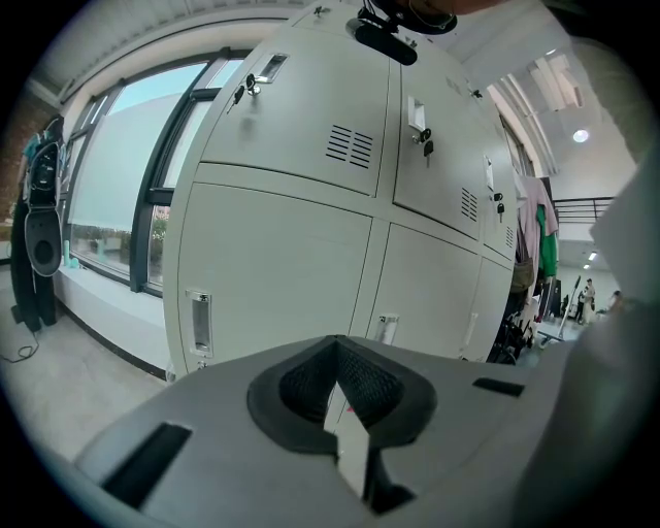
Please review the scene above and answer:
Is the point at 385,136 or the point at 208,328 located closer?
the point at 208,328

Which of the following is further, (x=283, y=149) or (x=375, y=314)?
(x=375, y=314)

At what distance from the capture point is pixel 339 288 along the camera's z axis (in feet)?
0.710

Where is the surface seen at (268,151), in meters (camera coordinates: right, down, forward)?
(-0.086, -0.150, 0.176)

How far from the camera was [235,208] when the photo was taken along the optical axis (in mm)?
175

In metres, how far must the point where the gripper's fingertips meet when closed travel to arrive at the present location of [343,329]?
0.125

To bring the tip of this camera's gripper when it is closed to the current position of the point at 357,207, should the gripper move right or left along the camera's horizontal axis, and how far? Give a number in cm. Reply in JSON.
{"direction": "right", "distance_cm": 2.8}

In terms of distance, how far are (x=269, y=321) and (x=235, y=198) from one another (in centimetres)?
17.0

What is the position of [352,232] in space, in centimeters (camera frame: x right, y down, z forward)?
(2.8, -4.1, 21.3)

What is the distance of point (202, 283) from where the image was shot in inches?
6.82

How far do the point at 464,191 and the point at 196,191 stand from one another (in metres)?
0.486

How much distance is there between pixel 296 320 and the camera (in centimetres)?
20.7

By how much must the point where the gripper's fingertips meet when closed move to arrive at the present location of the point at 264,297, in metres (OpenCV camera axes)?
(-0.097, -0.006, 0.084)

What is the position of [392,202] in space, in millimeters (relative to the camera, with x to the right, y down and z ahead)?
(94, -93, 224)

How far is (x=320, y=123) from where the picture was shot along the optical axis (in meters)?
0.186

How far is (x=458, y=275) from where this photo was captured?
275 mm

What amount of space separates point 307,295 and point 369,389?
150 millimetres

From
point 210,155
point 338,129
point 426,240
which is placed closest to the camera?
point 210,155

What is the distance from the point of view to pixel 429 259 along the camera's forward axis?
25.0 centimetres

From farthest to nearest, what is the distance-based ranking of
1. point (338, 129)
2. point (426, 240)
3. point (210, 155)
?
1. point (426, 240)
2. point (338, 129)
3. point (210, 155)

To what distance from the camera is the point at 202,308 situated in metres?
0.175

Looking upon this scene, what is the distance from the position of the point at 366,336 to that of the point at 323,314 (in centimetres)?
8.5

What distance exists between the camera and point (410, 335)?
258 millimetres

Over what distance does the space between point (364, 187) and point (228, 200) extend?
18.7 centimetres

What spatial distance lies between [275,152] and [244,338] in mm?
264

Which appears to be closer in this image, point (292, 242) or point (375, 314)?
point (292, 242)

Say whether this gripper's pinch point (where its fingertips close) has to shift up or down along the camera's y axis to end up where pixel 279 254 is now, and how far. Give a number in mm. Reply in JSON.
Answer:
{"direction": "up", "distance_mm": 64}
